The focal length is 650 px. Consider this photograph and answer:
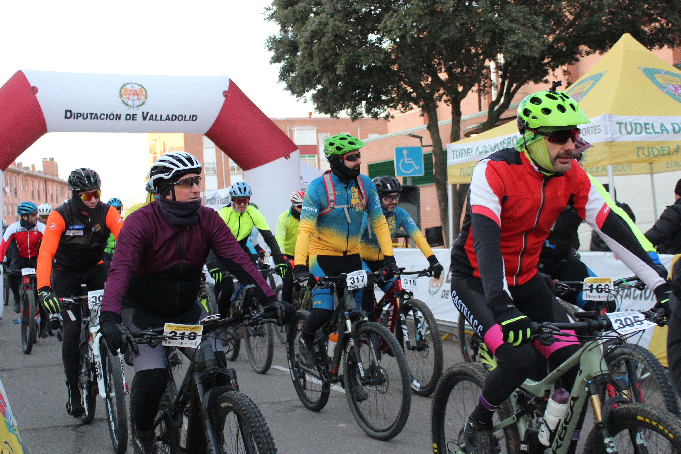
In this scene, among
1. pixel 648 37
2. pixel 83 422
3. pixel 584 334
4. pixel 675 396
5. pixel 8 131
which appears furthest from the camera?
pixel 648 37

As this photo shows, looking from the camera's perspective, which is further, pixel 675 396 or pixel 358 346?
pixel 358 346

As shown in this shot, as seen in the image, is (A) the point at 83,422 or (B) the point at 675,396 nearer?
(B) the point at 675,396

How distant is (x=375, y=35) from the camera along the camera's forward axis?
57.4 feet

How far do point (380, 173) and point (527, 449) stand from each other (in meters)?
29.8

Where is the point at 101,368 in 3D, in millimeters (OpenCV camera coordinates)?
(-1779, 1055, 4849)

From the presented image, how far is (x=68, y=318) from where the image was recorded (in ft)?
17.9

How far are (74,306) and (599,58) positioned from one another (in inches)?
903

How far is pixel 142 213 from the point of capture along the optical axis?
350 cm

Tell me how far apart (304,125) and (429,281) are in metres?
71.4

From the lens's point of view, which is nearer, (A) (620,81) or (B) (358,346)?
(B) (358,346)

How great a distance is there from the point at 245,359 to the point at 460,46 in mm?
11471

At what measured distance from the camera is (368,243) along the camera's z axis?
6.92m

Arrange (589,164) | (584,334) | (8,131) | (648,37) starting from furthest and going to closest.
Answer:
(648,37)
(8,131)
(589,164)
(584,334)

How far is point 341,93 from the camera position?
61.5ft

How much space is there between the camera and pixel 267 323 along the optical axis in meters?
5.38

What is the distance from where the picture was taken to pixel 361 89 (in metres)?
19.1

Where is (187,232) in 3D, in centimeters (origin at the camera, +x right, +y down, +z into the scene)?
(-86, 3, 363)

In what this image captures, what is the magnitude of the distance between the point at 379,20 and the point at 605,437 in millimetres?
15655

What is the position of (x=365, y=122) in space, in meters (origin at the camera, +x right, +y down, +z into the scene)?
(2.97, -12.58, 77.66)

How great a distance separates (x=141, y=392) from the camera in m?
3.43

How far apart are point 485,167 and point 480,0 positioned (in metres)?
13.6

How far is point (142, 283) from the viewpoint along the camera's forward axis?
3680 millimetres
